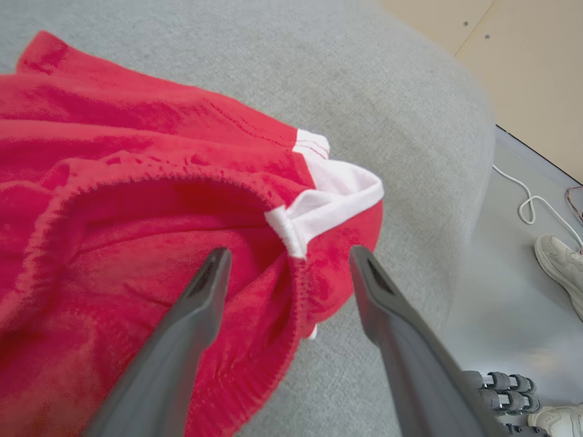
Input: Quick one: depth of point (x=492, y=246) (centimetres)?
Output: 78.6 centimetres
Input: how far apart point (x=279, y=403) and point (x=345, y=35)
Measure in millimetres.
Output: 296 millimetres
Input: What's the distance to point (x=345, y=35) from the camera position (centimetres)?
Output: 27.4 centimetres
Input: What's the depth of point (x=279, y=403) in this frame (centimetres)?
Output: 11.3 centimetres
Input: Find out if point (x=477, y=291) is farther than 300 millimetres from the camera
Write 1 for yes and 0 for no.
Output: 1
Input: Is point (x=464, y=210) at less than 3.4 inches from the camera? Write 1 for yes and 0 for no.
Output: 0
